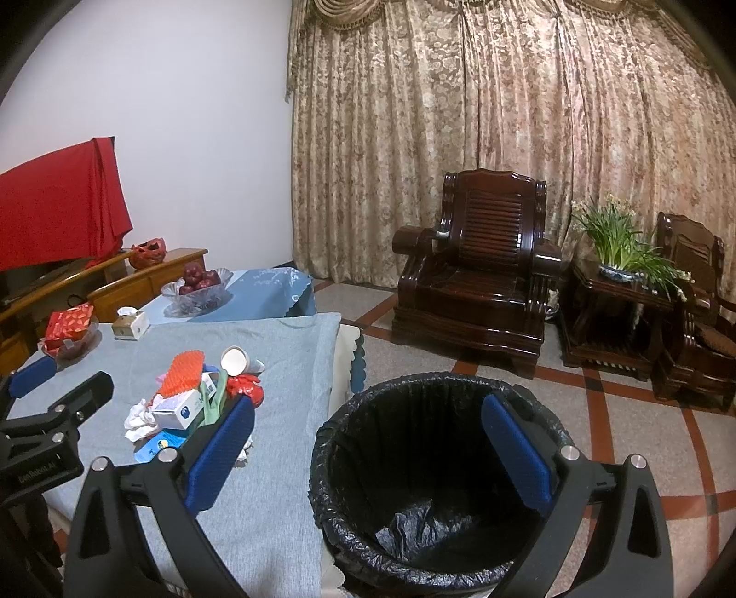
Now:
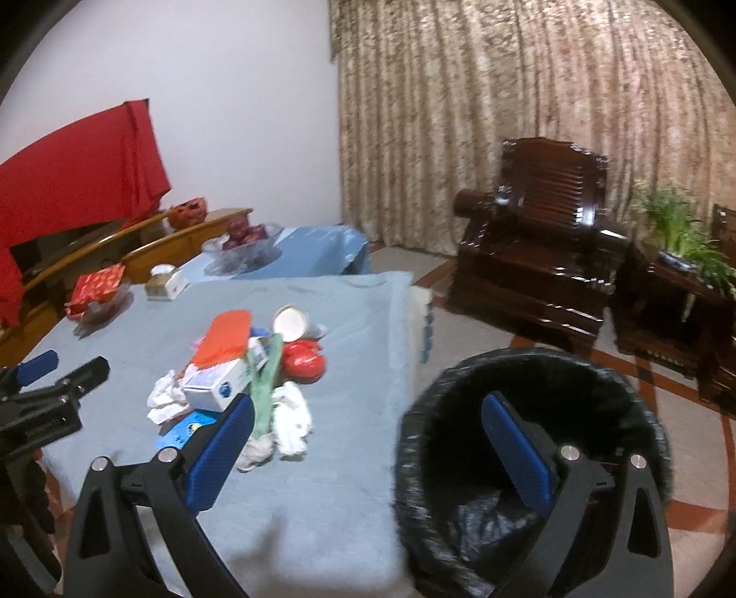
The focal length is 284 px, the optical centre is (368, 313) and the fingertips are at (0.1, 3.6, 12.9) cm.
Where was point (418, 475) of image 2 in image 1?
[325, 472]
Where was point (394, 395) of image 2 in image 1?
[314, 416]
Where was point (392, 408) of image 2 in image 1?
[311, 426]
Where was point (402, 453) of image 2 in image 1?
[316, 458]
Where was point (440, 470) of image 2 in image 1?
[377, 483]
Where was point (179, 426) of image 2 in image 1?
[150, 442]
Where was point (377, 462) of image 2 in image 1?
[300, 467]
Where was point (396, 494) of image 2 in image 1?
[310, 487]
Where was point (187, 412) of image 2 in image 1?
[156, 432]
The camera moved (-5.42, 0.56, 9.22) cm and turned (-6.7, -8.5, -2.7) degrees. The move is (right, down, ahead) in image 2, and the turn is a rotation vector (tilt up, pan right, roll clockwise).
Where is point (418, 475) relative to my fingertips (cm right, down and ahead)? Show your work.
In image 1: (325, 472)
Lens distortion: too large to triangulate
Estimated depth ≈ 21.4 cm
Right of the camera ≈ 4.4 cm
Down from the camera ≈ 14.1 cm
From the fingertips = (right, down, depth) - fingertips = (4.4, 14.1, 21.4) - (0.1, 3.6, 12.9) = (4.3, 10.5, 8.5) cm
If I closed now, would that point be between the fingertips? no
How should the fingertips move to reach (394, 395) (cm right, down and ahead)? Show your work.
In image 1: (314, 416)
Lens distortion: too large to triangulate
Estimated depth ≈ 31.3 cm
Right of the camera ≈ 3.0 cm
Down from the camera ≈ 9.4 cm
From the fingertips = (right, down, depth) - fingertips = (3.0, 9.4, 31.3) - (0.1, 3.6, 12.9) = (2.9, 5.8, 18.4) cm
If I closed now, would that point be between the fingertips? no
